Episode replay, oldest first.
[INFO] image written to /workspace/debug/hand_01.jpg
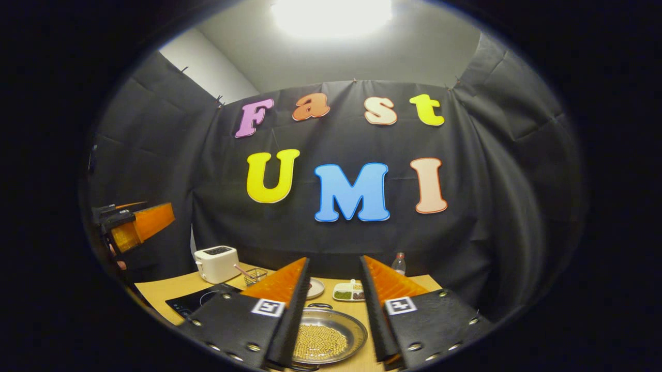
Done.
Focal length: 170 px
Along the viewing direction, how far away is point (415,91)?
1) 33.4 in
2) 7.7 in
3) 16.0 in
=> 1)
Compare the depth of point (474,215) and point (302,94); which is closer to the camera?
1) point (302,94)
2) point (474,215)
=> 2)
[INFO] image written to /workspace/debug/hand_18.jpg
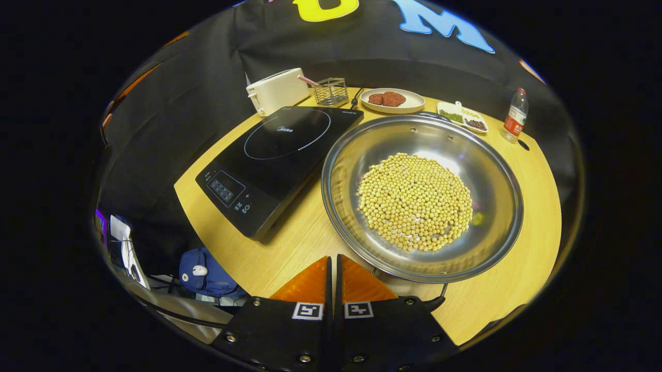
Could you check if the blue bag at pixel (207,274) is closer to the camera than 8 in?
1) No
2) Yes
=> 1)
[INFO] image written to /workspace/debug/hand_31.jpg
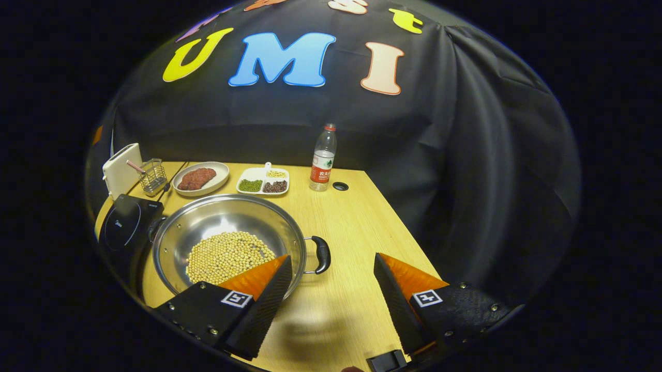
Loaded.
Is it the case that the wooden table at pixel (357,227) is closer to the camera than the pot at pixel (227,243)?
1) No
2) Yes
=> 1)
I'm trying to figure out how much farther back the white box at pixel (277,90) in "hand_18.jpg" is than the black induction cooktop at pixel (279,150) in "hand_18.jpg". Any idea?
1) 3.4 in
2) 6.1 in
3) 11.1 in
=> 2)
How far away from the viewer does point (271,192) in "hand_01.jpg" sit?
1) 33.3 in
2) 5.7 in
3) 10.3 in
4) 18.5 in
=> 1)
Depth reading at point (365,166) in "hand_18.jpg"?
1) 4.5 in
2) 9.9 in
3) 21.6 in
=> 2)
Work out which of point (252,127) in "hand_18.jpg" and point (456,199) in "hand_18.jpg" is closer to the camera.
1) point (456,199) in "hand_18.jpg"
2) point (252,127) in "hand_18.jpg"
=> 1)
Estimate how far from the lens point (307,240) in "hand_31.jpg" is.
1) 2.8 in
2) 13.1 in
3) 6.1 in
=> 2)
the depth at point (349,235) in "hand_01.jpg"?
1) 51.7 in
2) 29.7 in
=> 2)
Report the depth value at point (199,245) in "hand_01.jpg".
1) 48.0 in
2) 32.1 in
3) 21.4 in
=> 2)
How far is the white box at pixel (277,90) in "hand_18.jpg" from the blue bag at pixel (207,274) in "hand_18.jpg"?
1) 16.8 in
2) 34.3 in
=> 2)
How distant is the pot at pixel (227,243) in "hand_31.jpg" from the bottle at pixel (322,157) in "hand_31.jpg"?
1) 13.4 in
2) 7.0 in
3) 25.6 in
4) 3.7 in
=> 1)
